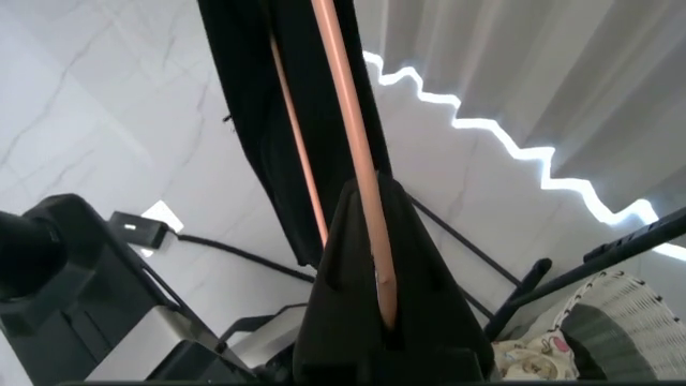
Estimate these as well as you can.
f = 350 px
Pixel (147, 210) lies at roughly 1.286 meters from the camera.
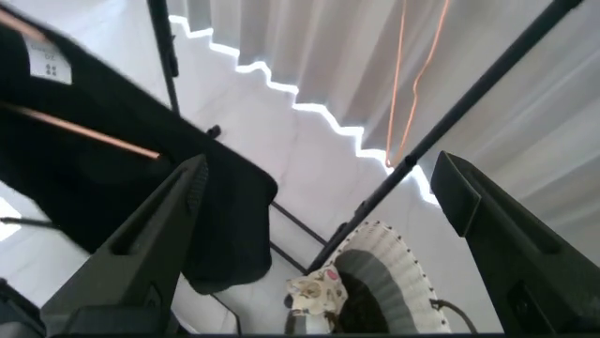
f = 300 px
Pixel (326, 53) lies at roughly 1.206 meters from the camera.
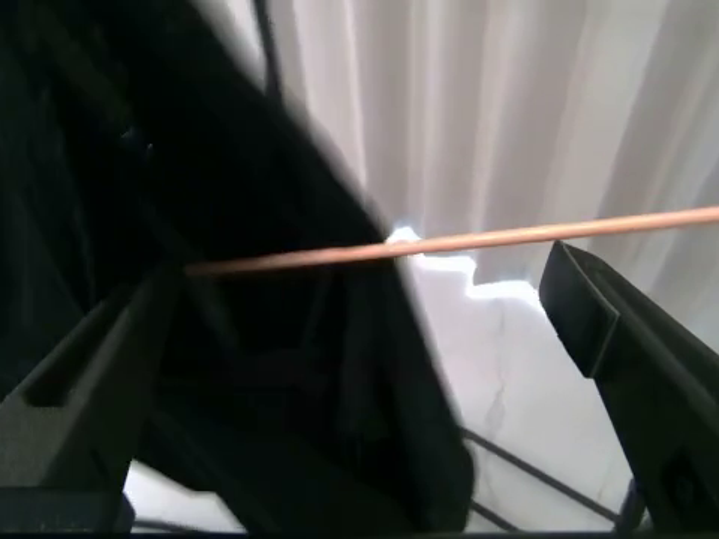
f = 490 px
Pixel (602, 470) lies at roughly 1.117 meters from the camera.
